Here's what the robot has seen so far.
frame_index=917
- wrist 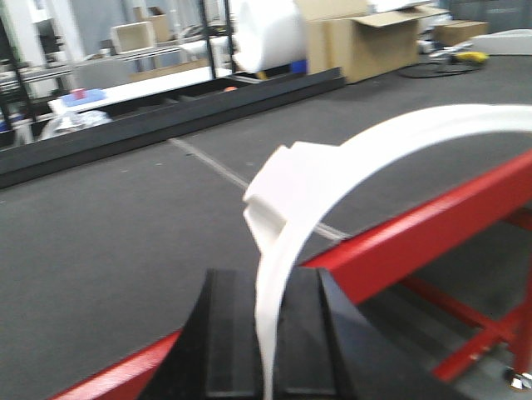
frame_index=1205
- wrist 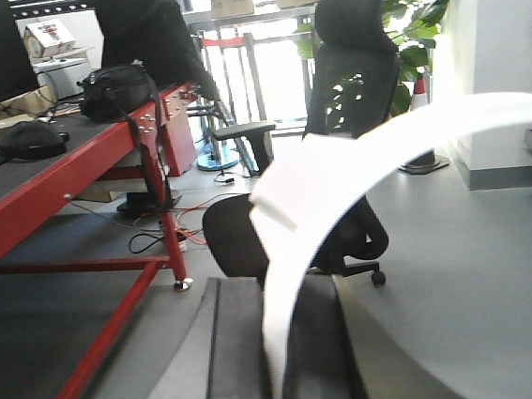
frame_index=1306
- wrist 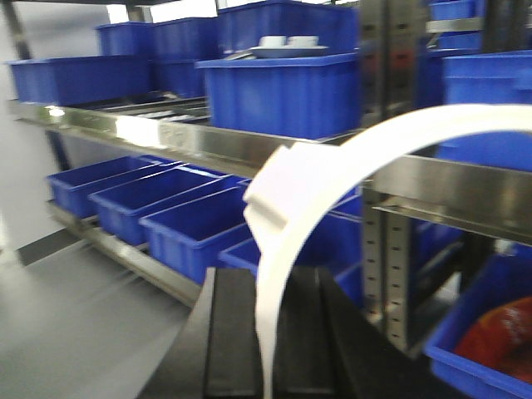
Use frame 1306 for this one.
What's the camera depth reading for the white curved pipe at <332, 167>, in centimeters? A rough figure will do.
10 cm.
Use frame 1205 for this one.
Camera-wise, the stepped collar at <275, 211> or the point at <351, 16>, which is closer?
Closer: the stepped collar at <275, 211>
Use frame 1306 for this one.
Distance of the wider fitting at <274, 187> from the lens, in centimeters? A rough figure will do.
11 cm from the camera.
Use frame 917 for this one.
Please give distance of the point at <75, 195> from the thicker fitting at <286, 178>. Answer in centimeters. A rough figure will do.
Around 103 cm, point to point.
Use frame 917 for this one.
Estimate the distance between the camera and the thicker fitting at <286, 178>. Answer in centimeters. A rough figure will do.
The camera is 13 cm from the thicker fitting at <286, 178>.
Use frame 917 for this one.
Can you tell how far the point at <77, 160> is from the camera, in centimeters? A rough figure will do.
About 126 cm.
